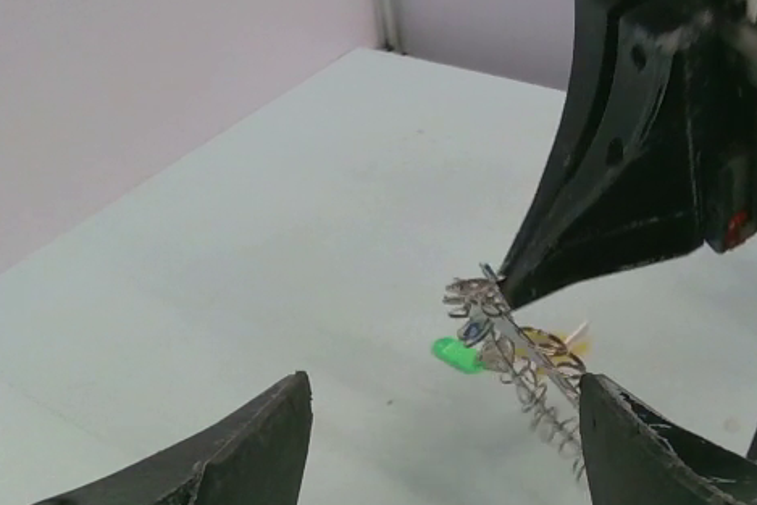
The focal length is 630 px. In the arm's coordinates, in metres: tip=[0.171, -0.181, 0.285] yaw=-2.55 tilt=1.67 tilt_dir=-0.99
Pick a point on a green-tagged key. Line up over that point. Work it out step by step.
Green-tagged key: pixel (449, 349)
Going straight down, the gripper lands: below the picture
Offset right in the picture ≈ -0.018 m
Offset up in the picture ≈ 0.258 m
Picture right, in the arm's axes = (cos(yaw), sin(yaw)) = (cos(-2.55), sin(-2.55)) = (-0.830, -0.558)
Picture up, in the arm's axes = (-sin(yaw), cos(yaw)) = (0.558, -0.830)
Move = offset right · picture right + offset up · picture up = -0.018 · (-0.830, -0.558) + 0.258 · (0.558, -0.830) = (0.159, -0.204) m
New position = tip + move = (0.171, -0.181) + (0.159, -0.204) = (0.330, -0.385) m
Length of the move = √(0.159² + (-0.204)²) = 0.259 m
Lined up before the move (within 0.02 m)? 0.259 ≥ 0.02, so no
